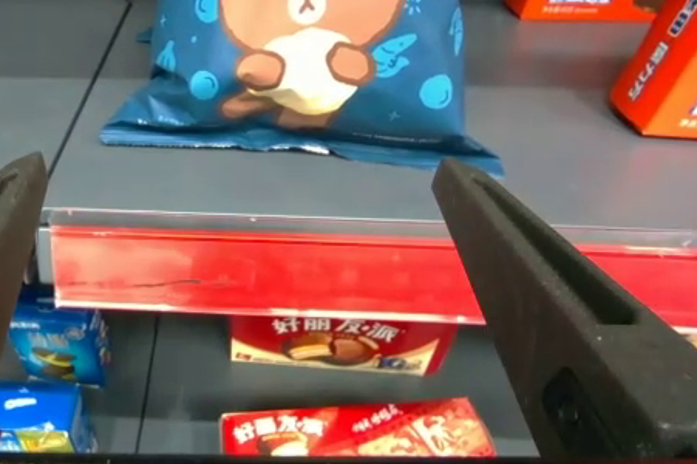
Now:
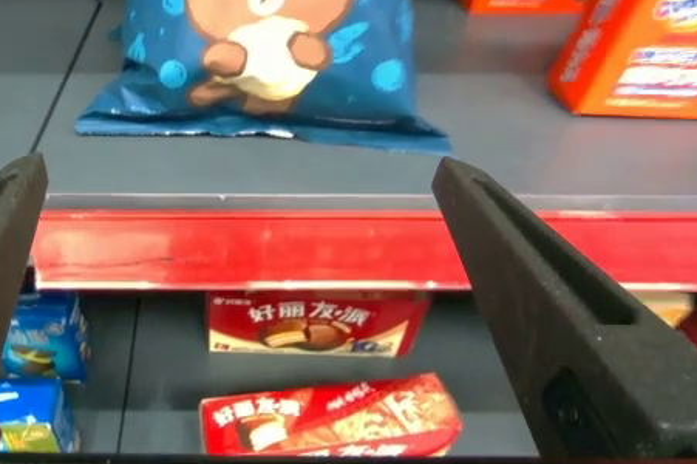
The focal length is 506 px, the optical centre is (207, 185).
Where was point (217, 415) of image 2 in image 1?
[237, 431]
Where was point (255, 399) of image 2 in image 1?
[277, 416]
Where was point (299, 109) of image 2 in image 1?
[336, 124]
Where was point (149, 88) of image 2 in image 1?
[178, 99]
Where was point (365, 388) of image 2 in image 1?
[393, 411]
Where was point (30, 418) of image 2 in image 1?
[47, 425]
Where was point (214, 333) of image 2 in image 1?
[235, 342]
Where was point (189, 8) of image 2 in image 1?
[223, 15]
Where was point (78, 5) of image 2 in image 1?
[106, 6]
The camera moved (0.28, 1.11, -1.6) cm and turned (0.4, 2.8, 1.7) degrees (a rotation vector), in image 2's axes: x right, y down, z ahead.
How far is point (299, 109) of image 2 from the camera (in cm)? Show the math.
Same point in image 1: (336, 124)
Lens distortion: small
With the camera's turn undone = (336, 124) rotated by (-0.4, -2.8, -1.7) degrees = (308, 125)
Parallax in y = 125 − 109 = 16 px
Pixels from centre = 125 − 185 = -60 px
Depth = (focal length × move down − pixels from centre × move ahead) ÷ parallax = (506 × 1.11 − (-60) × (-1.6)) ÷ 16 = (561.66 − 96) ÷ 16 = 465.66 ÷ 16 = 29.1 cm
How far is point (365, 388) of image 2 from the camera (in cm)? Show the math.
Same point in image 1: (393, 411)
Lens distortion: small
With the camera's turn undone = (393, 411) rotated by (-0.4, -2.8, -1.7) degrees = (372, 406)
Parallax in y = 406 − 388 = 18 px
Pixels from centre = 406 − 185 = 221 px
Depth = (focal length × move down − pixels from centre × move ahead) ÷ parallax = (506 × 1.11 − 221 × (-1.6)) ÷ 18 = (561.66 − (-353.6)) ÷ 18 = 915.26 ÷ 18 = 50.8 cm
